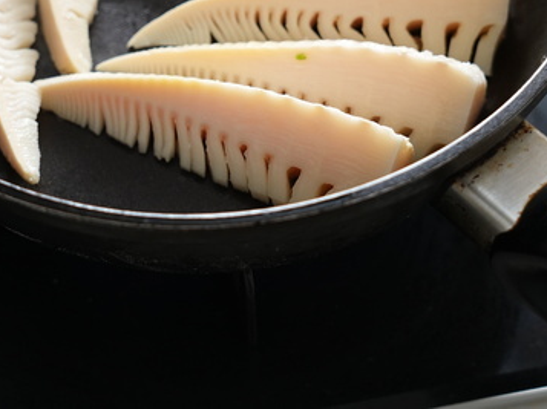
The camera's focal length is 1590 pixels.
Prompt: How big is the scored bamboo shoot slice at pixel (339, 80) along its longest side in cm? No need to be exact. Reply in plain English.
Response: close to 12 centimeters

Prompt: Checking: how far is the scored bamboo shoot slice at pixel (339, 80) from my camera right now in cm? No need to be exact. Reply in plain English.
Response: Estimated at 50 centimeters.

